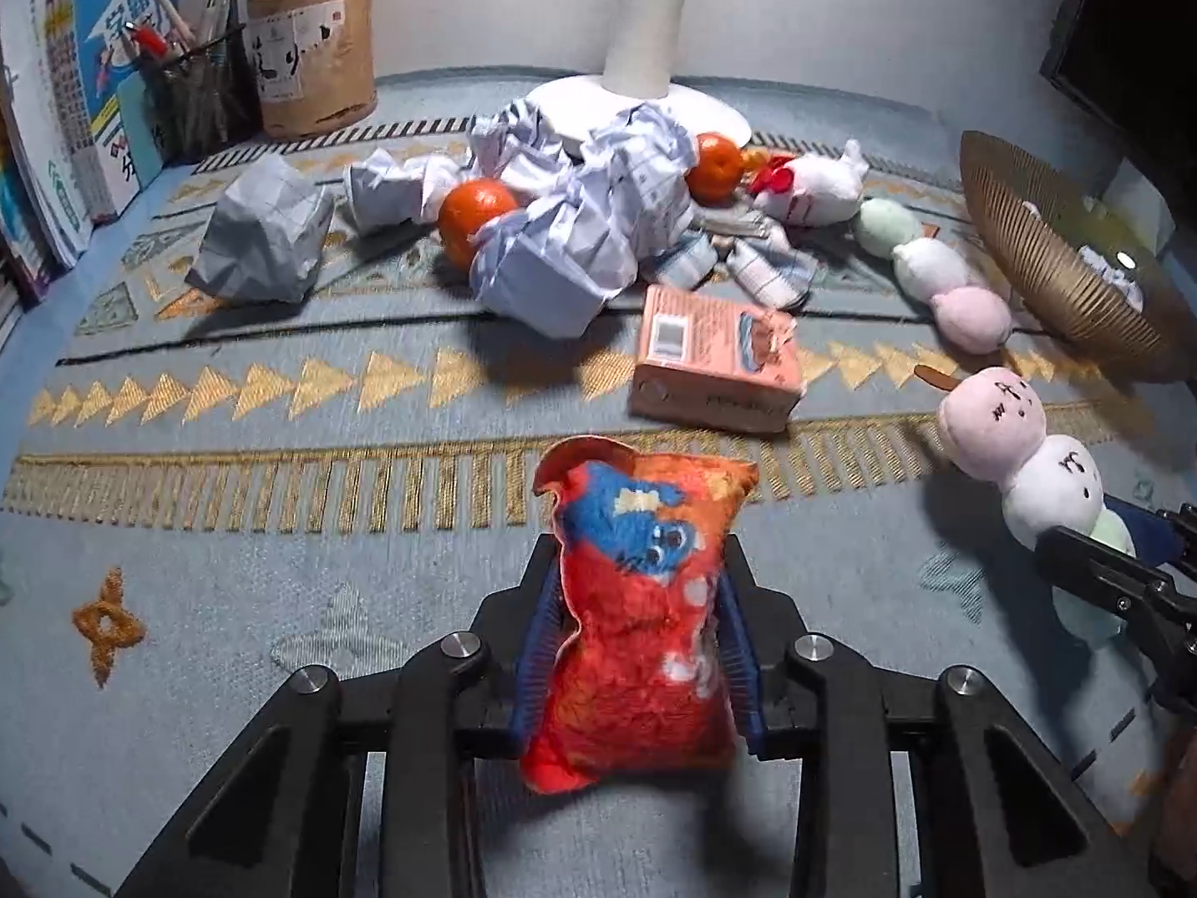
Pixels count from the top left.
Q1. Not the length, the width: how wide is the orange box?
A1. 5.6 centimetres.

Q2. ok so the orange box and the white desk lamp, which one is further away from the camera in this shot
A2. The white desk lamp.

Q3. Measure the white desk lamp near (x=637, y=73) to the orange box near (x=716, y=362), straight line.
A3. 26.9 centimetres.

